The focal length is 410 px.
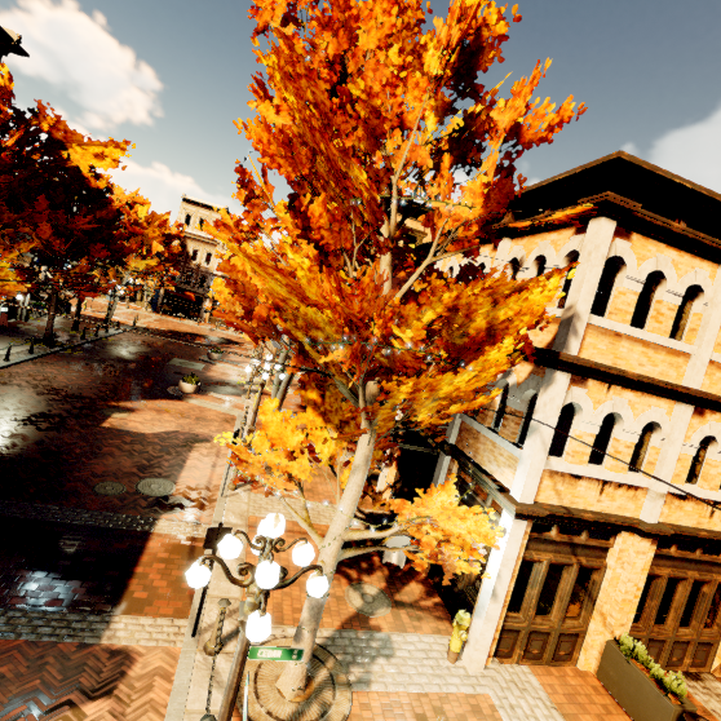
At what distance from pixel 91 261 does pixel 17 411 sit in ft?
38.4

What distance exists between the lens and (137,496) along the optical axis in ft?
36.4

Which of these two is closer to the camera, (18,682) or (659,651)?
(18,682)

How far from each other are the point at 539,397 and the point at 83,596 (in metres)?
8.99

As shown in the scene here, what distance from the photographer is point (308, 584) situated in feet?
15.2

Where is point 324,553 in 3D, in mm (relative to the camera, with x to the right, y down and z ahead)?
(-544, 2962, 6523)

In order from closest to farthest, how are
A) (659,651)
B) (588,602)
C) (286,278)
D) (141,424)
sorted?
(286,278) → (588,602) → (659,651) → (141,424)

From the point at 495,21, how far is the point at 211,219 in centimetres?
5105

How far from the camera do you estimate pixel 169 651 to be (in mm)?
6997

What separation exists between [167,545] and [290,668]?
4360mm

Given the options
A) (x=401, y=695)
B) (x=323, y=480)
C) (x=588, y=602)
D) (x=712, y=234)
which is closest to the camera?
(x=401, y=695)

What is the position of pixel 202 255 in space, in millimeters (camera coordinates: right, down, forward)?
(-19526, -13103, 50710)

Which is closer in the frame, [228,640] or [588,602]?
[228,640]

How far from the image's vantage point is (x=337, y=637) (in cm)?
803

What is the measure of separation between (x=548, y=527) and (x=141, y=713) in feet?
24.0

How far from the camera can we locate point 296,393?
697cm

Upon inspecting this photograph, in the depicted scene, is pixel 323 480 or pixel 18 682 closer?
pixel 18 682

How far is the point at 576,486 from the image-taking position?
8.09 m

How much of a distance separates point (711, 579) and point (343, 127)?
1217 cm

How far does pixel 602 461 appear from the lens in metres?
8.35

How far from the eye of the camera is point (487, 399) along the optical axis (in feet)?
21.3

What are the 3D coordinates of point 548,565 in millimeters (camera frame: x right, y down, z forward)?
(3756, 4066, 8409)

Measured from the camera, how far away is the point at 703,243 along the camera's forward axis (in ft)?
25.1
